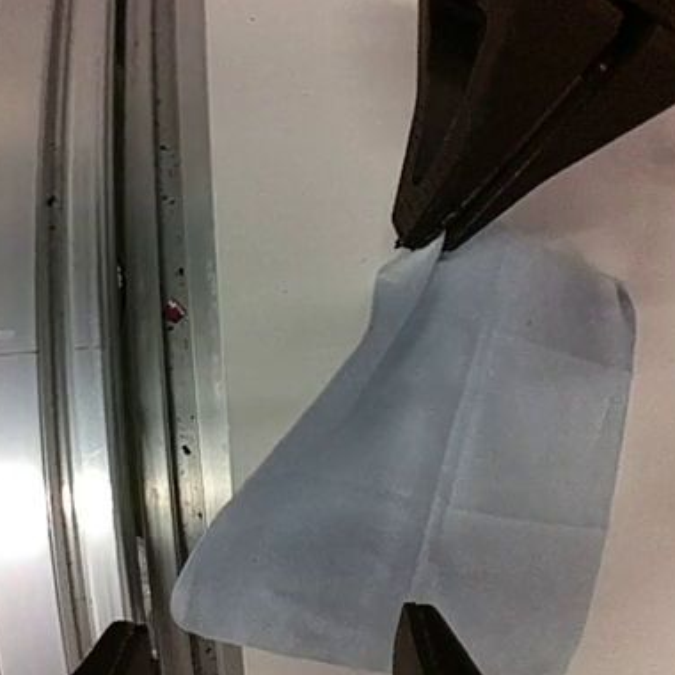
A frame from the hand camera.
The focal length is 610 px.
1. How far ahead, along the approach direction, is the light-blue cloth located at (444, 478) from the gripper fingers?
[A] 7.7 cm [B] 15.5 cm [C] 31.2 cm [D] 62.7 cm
A
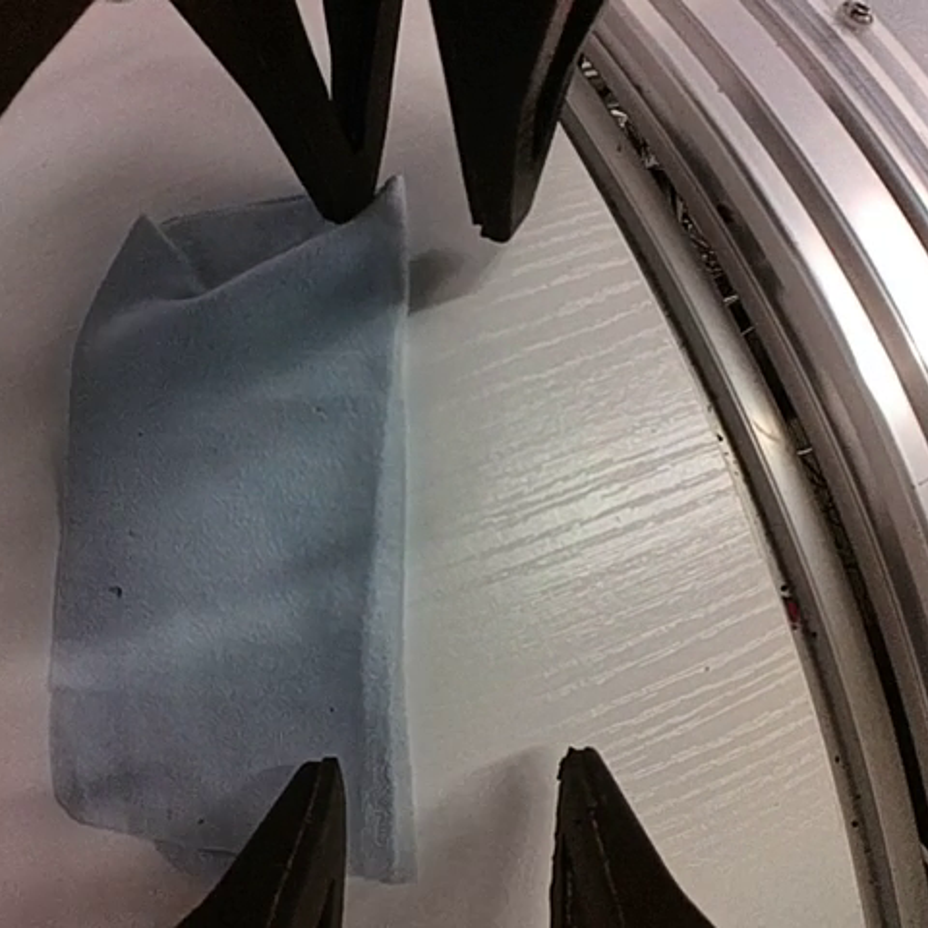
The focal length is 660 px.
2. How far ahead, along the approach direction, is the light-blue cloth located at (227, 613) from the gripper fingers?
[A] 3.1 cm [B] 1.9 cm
A
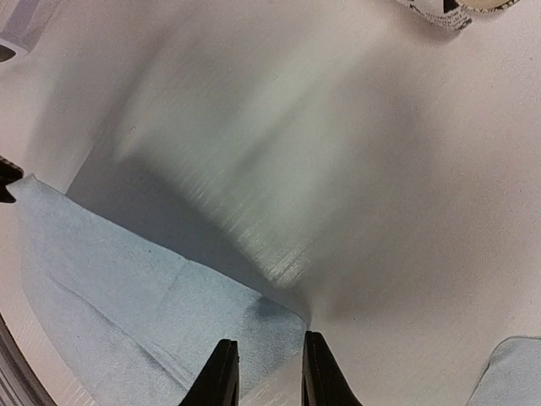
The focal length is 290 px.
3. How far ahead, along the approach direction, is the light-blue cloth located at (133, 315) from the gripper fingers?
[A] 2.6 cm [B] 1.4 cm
A
